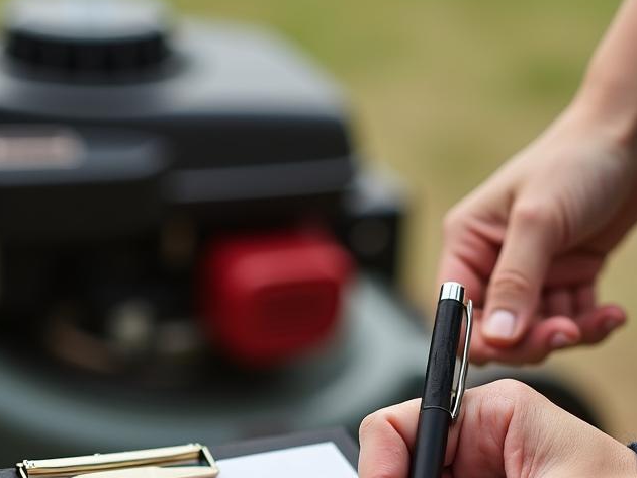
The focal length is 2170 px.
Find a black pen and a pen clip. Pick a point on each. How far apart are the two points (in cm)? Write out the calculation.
Black pen: pixel (433, 437), depth ≈ 81.2 cm
Pen clip: pixel (463, 371), depth ≈ 84.1 cm
Difference across the image ≈ 3.0 cm
Depth difference = 84.1 − 81.2 = 2.9 cm
Total distance = √(difference across the image² + depth difference²) = √(3.0² + 2.9²) = 4.2 cm
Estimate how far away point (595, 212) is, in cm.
99.6
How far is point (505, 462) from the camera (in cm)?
82.9
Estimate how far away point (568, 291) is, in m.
1.029
